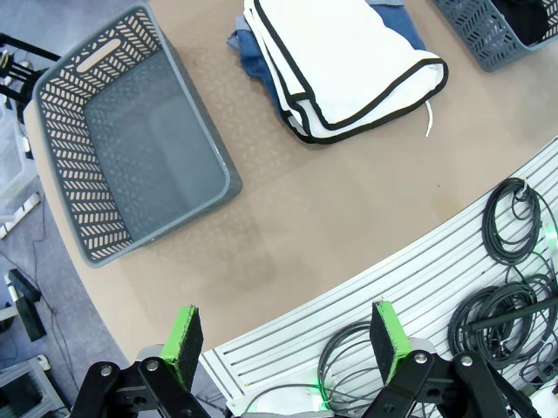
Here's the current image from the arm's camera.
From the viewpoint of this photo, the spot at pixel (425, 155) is 17 inches away.
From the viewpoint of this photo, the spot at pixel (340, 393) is 23 inches away.
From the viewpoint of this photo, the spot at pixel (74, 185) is 15 inches away.
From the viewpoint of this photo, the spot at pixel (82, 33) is 56 inches away.
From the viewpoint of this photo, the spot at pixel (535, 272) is 22 inches away.
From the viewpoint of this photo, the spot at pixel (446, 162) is 17 inches away.
